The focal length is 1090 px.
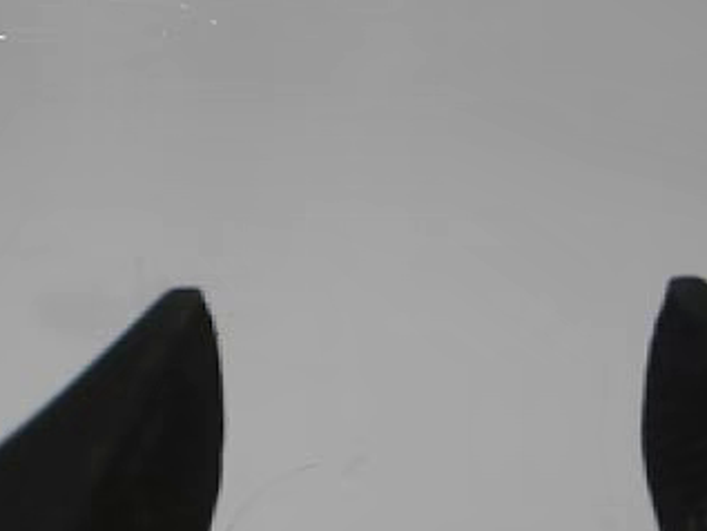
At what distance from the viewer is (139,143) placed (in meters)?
0.394

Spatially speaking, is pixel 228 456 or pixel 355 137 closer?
pixel 228 456

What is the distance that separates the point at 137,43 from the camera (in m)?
0.419

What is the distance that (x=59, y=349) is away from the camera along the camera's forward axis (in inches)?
13.88

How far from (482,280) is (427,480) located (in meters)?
0.070

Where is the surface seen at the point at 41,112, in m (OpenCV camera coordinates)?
(-0.111, -0.055, 0.402)

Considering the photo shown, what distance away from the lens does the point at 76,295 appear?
0.362m

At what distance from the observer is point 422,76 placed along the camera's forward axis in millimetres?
409

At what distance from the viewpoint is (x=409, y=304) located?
0.358 meters

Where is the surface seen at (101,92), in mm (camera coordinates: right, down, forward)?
(-92, -64, 406)

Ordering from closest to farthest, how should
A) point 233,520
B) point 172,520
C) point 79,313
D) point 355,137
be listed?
point 172,520 → point 233,520 → point 79,313 → point 355,137

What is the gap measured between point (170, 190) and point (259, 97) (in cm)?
5.0

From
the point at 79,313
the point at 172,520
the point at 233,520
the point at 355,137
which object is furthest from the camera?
the point at 355,137

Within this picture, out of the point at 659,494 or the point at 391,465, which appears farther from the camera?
the point at 391,465

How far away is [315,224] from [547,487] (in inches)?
4.57

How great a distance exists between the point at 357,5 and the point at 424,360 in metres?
0.157

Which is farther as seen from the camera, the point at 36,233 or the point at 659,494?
the point at 36,233

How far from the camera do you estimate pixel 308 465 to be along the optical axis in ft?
1.089

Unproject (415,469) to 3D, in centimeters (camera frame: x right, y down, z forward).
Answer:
(1.9, 6.0, 33.0)

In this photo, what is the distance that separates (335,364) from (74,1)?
0.188 m

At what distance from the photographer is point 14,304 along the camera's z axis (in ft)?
1.185

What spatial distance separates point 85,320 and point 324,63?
0.130m

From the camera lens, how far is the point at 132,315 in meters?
0.358
